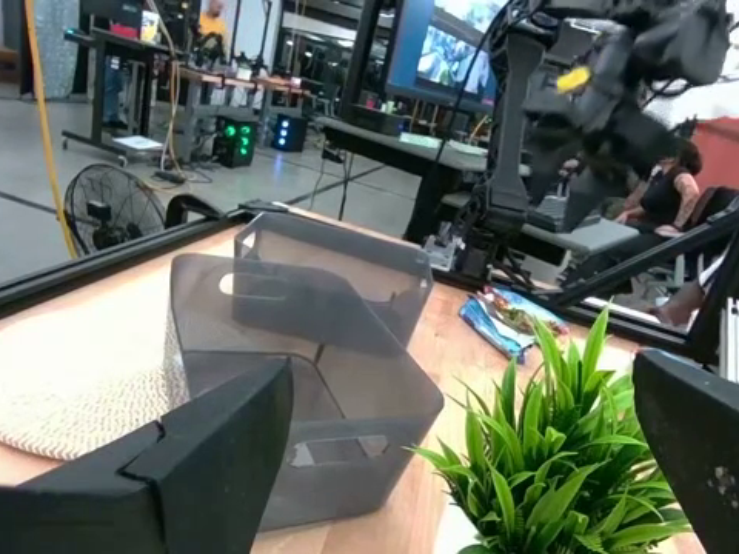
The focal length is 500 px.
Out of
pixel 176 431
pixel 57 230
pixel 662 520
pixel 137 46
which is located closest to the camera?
pixel 176 431

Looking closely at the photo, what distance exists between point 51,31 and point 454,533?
17.338 ft

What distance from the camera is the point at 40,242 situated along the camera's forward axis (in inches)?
104.51

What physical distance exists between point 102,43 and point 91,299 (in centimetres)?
456.8

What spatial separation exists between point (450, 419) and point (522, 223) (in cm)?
39.9

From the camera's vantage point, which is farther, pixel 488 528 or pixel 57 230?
pixel 57 230

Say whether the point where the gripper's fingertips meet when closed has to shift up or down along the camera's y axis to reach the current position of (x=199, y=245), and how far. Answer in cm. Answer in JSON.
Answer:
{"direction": "up", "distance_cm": 6.1}

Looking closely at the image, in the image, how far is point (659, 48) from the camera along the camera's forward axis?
433 mm

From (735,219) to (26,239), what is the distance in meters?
3.00

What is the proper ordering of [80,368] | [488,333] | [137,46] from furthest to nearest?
[137,46], [488,333], [80,368]

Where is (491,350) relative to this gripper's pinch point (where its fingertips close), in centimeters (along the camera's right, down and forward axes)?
(12.4, 6.5, 46.3)

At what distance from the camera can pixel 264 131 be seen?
5617 mm

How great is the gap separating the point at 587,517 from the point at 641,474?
4.2cm

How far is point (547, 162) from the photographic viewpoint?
1.652 ft

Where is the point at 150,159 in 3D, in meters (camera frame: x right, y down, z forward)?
(-1.930, -1.043, 4.597)

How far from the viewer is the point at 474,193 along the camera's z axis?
728 mm

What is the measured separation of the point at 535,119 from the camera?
19.39 inches

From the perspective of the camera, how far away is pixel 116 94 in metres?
4.71

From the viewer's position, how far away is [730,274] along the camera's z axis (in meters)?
0.67

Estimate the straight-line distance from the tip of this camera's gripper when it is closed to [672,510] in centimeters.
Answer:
16.1

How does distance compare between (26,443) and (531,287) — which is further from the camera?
(531,287)

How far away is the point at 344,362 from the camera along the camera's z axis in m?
0.45

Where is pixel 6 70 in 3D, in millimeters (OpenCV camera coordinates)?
(-3840, -2205, 5649)

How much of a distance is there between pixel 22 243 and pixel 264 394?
3.01 metres

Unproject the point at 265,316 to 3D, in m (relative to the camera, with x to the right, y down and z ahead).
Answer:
(-0.090, 0.034, 0.445)

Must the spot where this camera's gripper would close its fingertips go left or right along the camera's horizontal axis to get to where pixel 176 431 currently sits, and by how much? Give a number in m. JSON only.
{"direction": "left", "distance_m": 0.047}

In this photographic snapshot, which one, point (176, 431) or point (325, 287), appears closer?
point (176, 431)
